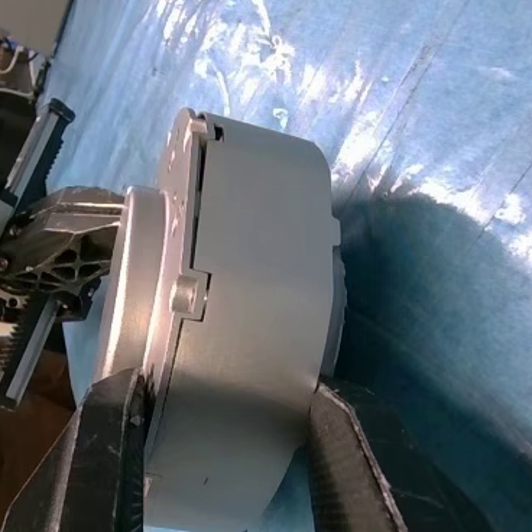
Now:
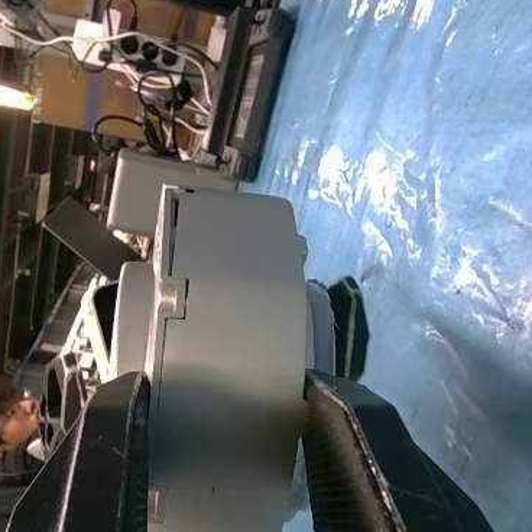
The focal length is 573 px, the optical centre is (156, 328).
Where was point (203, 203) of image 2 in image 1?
moved
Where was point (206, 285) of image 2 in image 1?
moved
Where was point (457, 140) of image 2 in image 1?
out of view
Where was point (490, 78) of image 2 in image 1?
out of view
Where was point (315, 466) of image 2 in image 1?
on the gripper
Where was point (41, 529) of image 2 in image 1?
on the gripper
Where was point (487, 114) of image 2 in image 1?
out of view
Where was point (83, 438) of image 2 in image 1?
on the gripper
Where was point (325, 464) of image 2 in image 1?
on the gripper
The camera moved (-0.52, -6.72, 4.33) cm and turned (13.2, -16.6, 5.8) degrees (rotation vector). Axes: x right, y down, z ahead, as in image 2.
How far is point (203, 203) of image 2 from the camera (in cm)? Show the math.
In image 1: it moved, so can't triangulate
Depth by eye ≈ 11.0 cm
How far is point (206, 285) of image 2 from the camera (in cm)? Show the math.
In image 1: it moved, so can't triangulate
Depth by eye ≈ 9.7 cm
